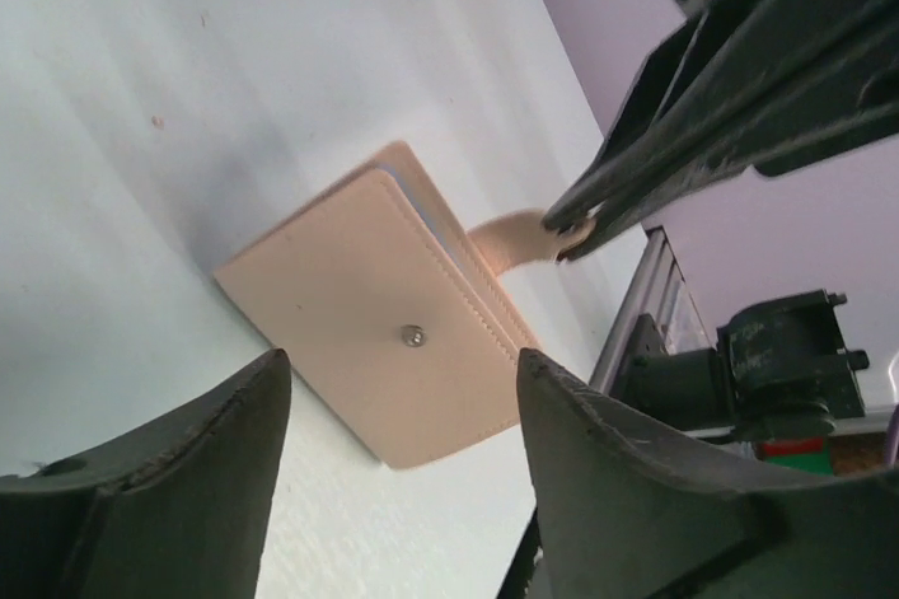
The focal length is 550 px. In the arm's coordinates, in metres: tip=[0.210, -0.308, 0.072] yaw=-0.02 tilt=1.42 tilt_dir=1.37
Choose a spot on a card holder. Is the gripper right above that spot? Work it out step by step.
Card holder: at (366, 288)
Spot straight below the gripper: (260, 404)
Error right in the image ≈ 0.003 m
Error up in the image ≈ 0.030 m
Image right, in the arm's axes = (cos(yaw), sin(yaw)) = (cos(-0.02), sin(-0.02)) = (1.000, -0.020)
Image up, in the arm's axes = (-sin(yaw), cos(yaw)) = (0.020, 1.000)
Move = error right × image right + error up × image up = 0.003 × (1.000, -0.020) + 0.030 × (0.020, 1.000) = (0.004, 0.030) m
Goal = tip + move = (0.210, -0.308) + (0.004, 0.030) = (0.214, -0.278) m
Distance to move = √(0.004² + 0.030²) = 0.030 m
Lined up (within 0.02 m)? 0.030 ≥ 0.02, so no
